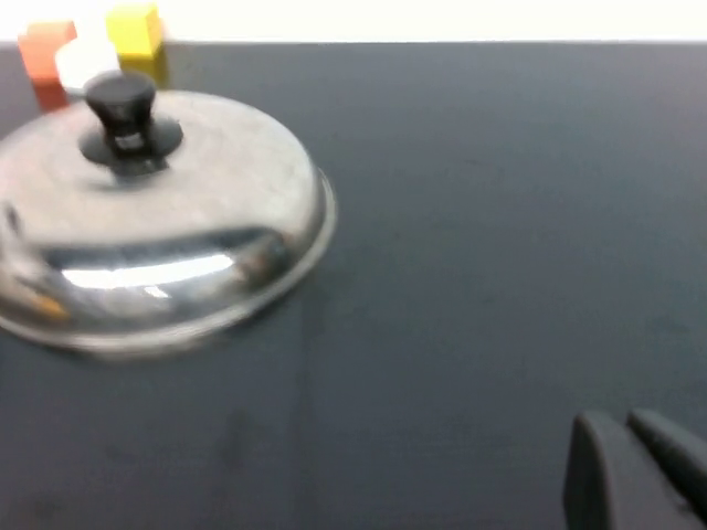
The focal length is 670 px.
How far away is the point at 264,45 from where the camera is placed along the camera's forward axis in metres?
0.598

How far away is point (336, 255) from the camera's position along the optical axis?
1.196ft

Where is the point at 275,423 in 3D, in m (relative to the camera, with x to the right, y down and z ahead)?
(-0.032, 0.060, 0.279)

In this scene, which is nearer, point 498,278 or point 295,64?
point 498,278

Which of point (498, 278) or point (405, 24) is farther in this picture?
point (405, 24)

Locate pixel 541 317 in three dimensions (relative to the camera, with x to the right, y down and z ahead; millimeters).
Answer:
(91, 18, 322)

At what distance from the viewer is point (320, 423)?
10.94 inches

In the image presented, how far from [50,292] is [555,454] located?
0.765 ft

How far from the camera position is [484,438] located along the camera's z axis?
26.9cm

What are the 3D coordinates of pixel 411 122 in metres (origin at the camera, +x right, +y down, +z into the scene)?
(0.043, -0.114, 0.486)

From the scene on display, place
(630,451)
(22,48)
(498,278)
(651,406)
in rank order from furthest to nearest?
(22,48)
(498,278)
(651,406)
(630,451)

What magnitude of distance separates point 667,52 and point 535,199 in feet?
0.925

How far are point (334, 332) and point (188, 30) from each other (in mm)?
406

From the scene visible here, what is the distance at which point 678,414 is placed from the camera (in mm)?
275

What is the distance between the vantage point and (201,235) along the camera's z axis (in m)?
0.326

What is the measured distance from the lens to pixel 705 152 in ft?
1.454

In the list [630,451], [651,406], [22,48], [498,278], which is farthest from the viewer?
[22,48]

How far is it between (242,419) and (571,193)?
0.804 feet

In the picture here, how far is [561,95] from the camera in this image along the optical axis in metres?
0.516

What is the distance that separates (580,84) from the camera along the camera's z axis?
1.746 feet

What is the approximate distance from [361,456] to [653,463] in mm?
180

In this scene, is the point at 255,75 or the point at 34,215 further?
the point at 255,75

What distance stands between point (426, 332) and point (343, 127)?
216 mm
